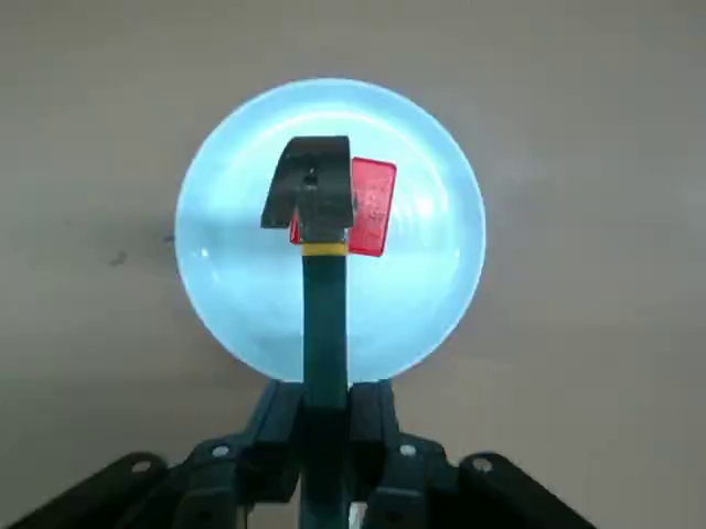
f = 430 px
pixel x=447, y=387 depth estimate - 11.4 inches
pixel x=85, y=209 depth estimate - 10.4 inches
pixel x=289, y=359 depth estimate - 10.6 inches
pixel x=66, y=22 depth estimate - 9.9 inches
